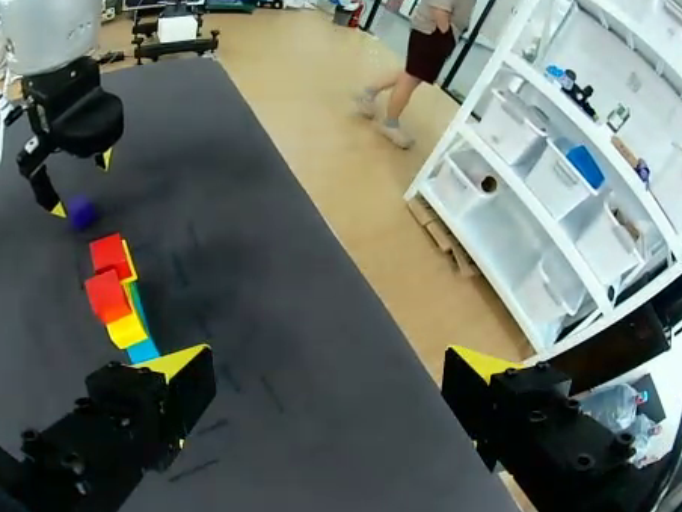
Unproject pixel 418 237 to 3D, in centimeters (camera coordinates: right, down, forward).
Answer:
(39.7, -9.1, 160.0)

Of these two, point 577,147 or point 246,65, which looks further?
point 246,65

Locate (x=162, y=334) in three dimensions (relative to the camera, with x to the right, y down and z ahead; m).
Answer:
(-0.196, 0.089, 0.305)

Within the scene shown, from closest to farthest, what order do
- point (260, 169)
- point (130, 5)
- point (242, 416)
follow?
1. point (242, 416)
2. point (260, 169)
3. point (130, 5)

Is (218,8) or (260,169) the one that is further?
(218,8)

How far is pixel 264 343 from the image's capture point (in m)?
0.343

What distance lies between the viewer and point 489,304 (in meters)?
1.504

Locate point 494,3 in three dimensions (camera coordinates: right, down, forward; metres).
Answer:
(1.447, -2.329, 2.016)

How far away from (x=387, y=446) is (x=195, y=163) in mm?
476

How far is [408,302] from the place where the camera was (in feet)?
4.457

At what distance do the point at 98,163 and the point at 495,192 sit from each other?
137.0cm

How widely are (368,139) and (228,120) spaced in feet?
5.070

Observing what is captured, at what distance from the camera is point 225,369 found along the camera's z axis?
31.2 centimetres

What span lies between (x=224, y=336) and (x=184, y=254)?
117 mm

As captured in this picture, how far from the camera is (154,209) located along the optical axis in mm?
382

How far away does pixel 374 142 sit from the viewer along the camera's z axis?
1944 mm

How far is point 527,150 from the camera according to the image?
1112 millimetres

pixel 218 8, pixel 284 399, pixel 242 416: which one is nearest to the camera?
pixel 242 416

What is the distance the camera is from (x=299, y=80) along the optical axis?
6.847ft

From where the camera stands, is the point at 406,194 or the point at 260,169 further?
the point at 406,194

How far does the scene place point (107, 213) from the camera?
0.351 metres

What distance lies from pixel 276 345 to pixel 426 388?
0.194 metres

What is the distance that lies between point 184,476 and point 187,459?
1.9cm
